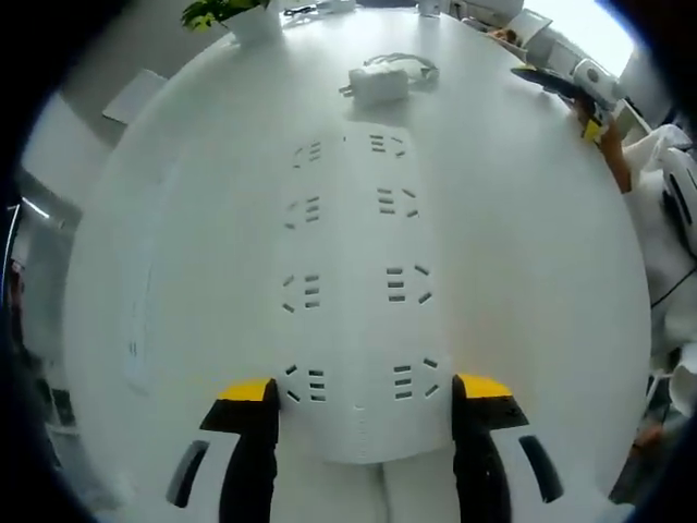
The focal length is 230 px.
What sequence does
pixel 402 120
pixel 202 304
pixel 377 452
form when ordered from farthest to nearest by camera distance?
pixel 402 120 > pixel 202 304 > pixel 377 452

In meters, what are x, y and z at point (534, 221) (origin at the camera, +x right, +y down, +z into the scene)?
(0.140, -0.038, 0.139)

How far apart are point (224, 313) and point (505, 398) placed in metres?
0.170

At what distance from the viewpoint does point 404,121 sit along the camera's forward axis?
0.172 metres

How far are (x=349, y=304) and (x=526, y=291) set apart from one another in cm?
12.5

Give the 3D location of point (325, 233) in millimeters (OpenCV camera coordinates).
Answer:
(-15, -17, 109)

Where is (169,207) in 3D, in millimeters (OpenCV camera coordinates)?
(-194, -65, 174)

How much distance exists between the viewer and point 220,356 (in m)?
0.134

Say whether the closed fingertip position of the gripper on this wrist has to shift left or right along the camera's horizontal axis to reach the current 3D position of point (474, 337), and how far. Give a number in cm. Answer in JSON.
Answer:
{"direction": "right", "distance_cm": 7.5}

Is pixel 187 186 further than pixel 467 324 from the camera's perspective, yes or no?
Yes

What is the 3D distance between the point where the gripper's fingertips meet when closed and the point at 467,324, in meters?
0.073

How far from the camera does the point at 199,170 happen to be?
18.1cm

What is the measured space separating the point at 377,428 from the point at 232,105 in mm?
352

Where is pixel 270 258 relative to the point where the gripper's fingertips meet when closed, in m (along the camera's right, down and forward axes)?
(-0.055, -0.058, 0.023)

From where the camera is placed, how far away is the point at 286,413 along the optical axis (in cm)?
8.8

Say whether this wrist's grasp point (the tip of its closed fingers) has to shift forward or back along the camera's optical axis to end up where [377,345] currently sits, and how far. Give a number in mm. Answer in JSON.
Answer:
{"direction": "back", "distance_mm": 34}

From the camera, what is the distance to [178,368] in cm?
13.3

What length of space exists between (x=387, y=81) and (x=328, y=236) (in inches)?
6.77

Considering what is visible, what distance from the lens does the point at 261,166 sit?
170 mm

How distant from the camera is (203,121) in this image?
210 mm

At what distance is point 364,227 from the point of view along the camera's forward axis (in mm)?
107

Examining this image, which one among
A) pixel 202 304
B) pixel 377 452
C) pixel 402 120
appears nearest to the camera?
pixel 377 452

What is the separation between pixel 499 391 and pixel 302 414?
85 mm

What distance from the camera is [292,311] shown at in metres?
0.103

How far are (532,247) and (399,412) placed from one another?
145mm

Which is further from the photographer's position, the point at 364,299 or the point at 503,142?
the point at 503,142
